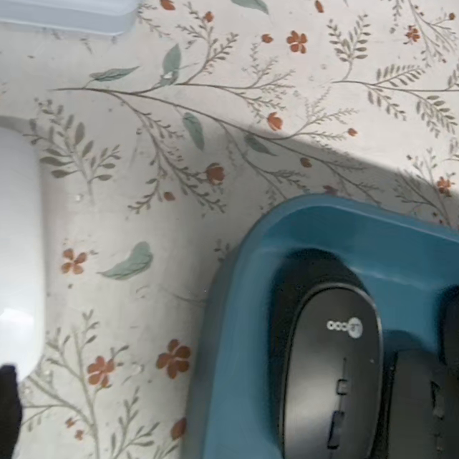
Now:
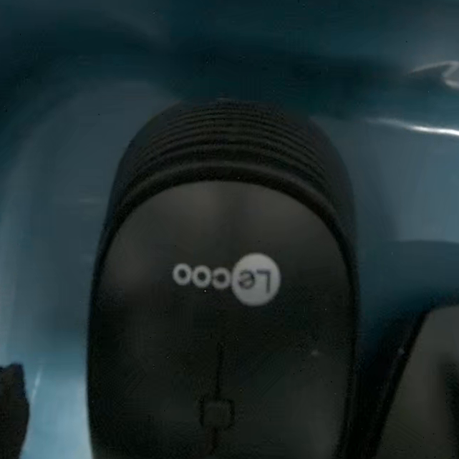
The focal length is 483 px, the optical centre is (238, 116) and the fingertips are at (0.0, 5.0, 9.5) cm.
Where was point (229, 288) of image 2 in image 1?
[347, 331]
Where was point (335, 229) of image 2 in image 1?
[372, 311]
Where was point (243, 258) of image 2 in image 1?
[351, 318]
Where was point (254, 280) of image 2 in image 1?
[354, 328]
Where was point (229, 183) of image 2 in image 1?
[342, 289]
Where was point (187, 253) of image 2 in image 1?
[331, 317]
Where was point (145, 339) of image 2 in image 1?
[316, 356]
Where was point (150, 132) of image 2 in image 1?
[293, 269]
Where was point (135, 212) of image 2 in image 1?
[311, 300]
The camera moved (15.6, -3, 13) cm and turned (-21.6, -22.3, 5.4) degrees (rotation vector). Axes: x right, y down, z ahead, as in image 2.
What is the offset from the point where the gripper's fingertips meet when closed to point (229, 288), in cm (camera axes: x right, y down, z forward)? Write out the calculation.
Match in image 1: (347, 331)
Lens distortion: small
Corrected for the turn = (347, 331) rotated by (21.6, 22.3, -5.4) degrees = (570, 133)
Shift in x = 570 - 229 = 341 px
Pixels from centre = 570 - 238 = 332 px
Depth = (focal length * move right - pixels from centre * move ahead) / shift = (483 * 15.6 - 332 * 13) / 341 = (7534.8 - 4316) / 341 = 3218.8 / 341 = 9.4 cm
Right of the camera ≈ -0.2 cm
Down from the camera ≈ 3.1 cm
From the fingertips = (right, down, depth) - fingertips = (-0.2, 3.1, 9.4) - (0.0, 5.0, 9.5) = (-0.2, -1.9, -0.1) cm
Between the fingers? maybe
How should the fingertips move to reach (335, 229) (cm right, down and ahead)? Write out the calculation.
Match in image 1: (372, 311)
Lens distortion: small
Corrected for the turn = (372, 311) rotated by (21.6, 22.3, -5.4) degrees = (605, 112)
Shift in x = 605 - 335 = 270 px
Pixels from centre = 605 - 238 = 367 px
Depth = (focal length * move right - pixels from centre * move ahead) / shift = (483 * 15.6 - 367 * 13) / 270 = (7534.8 - 4771) / 270 = 2763.8 / 270 = 10.2 cm
Right of the camera ≈ 2.0 cm
Down from the camera ≈ 2.2 cm
From the fingertips = (right, down, depth) - fingertips = (2.0, 2.2, 10.2) - (0.0, 5.0, 9.5) = (2.0, -2.8, 0.7) cm
Between the fingers? no
